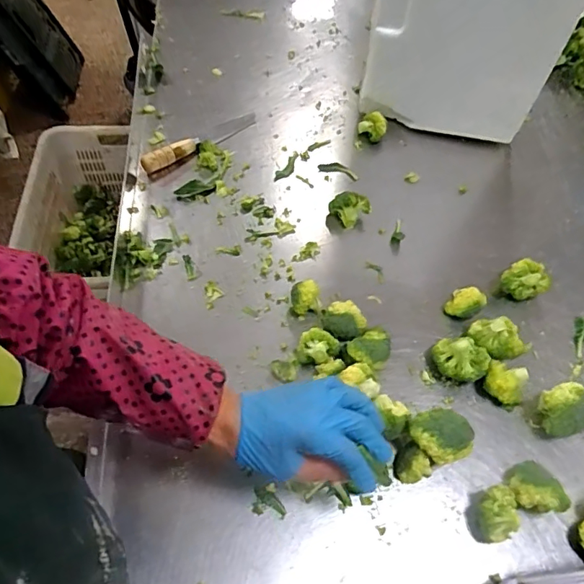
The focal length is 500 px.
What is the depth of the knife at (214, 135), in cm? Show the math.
Opposite edges: (142, 167), (255, 117)
Physical size across the line of sight ~ 19.1 cm
Size in the image = sqrt((255 - 142)**2 + (167 - 117)**2) = 124 px
Depth = focal length * physical size / size in the image = 500 * 19.1 / 124 = 77.0 cm
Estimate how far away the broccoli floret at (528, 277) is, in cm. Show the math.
Opposite edges: (498, 281), (551, 281)
Physical size across the line of sight ~ 7.0 cm
Size in the image = 551 - 498 = 53 px
Depth = focal length * physical size / size in the image = 500 * 7.0 / 53 = 66.0 cm
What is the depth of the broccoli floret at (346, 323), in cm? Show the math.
Opposite edges: (320, 320), (366, 320)
Physical size across the line of sight ~ 5.6 cm
Size in the image = 366 - 320 = 46 px
Depth = focal length * physical size / size in the image = 500 * 5.6 / 46 = 60.9 cm
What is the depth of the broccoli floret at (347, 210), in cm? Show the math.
Opposite edges: (340, 224), (367, 197)
Physical size across the line of sight ~ 5.5 cm
Size in the image = sqrt((367 - 340)**2 + (224 - 197)**2) = 38 px
Depth = focal length * physical size / size in the image = 500 * 5.5 / 38 = 72.4 cm
